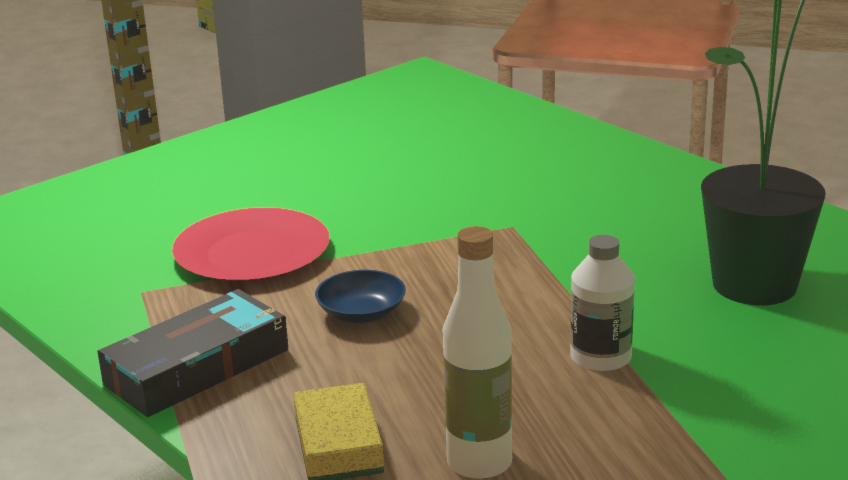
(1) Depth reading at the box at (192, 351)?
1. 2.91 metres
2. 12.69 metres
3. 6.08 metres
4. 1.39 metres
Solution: 4
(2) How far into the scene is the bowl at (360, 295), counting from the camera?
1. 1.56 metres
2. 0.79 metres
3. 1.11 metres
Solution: 1
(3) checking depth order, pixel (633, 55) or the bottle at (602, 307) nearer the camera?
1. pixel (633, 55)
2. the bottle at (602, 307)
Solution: 2
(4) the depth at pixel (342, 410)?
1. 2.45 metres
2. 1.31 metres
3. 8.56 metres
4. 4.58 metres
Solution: 2
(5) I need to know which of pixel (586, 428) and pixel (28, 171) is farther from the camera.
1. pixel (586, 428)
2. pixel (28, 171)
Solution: 2
